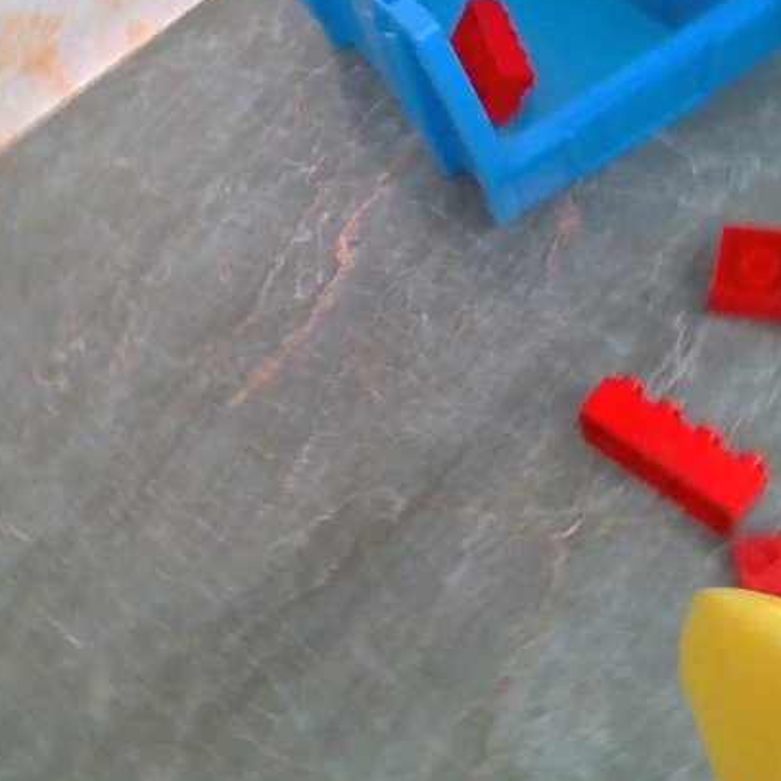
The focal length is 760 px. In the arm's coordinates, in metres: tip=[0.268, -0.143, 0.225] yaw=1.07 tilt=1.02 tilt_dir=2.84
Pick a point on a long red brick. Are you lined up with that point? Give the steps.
Long red brick: at (668, 449)
Where the gripper would land if lowered vertically: (523, 731)
Error right in the picture ~ 0.066 m
Error up in the picture ~ 0.085 m
Picture right, in the arm's axes = (cos(yaw), sin(yaw)) = (cos(1.07), sin(1.07)) = (0.480, 0.877)
Picture up, in the arm's axes = (-sin(yaw), cos(yaw)) = (-0.877, 0.480)
Move = error right * picture right + error up * picture up = 0.066 * (0.480, 0.877) + 0.085 * (-0.877, 0.480) = (-0.043, 0.099) m
Target = tip + move = (0.268, -0.143) + (-0.043, 0.099) = (0.225, -0.044) m
Distance to move = sqrt((-0.043)**2 + 0.099**2) = 0.108 m
Lined up (within 0.02 m)? 0.108 >= 0.02, so no
